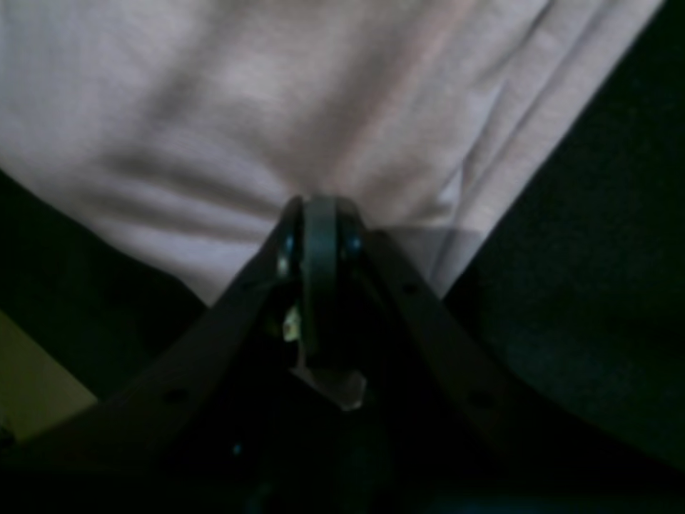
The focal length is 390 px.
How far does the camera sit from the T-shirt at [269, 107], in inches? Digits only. 4
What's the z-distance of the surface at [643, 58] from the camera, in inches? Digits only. 3
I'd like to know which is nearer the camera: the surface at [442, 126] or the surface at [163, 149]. surface at [442, 126]
